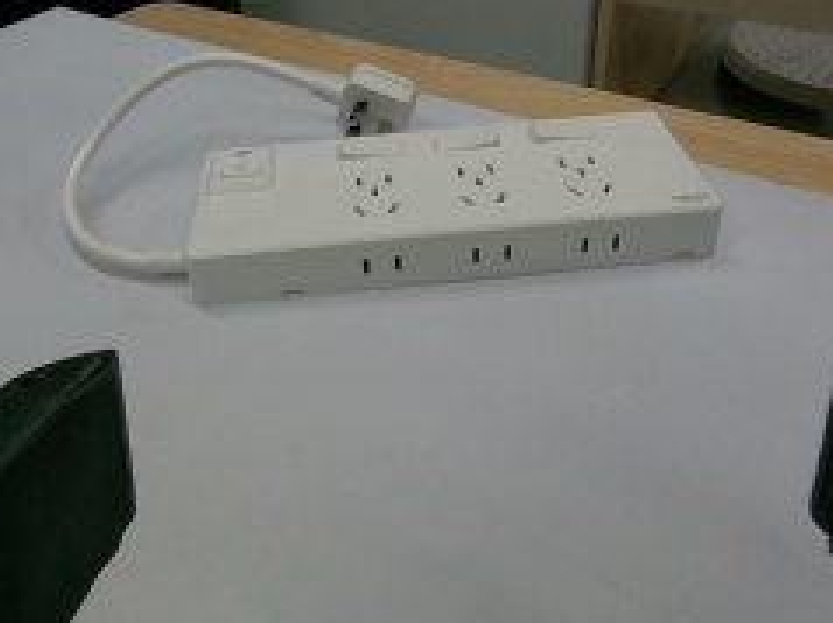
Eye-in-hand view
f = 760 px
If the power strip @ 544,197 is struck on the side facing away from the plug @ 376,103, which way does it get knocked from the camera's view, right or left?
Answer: left
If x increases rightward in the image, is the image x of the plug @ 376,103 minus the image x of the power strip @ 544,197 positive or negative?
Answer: negative
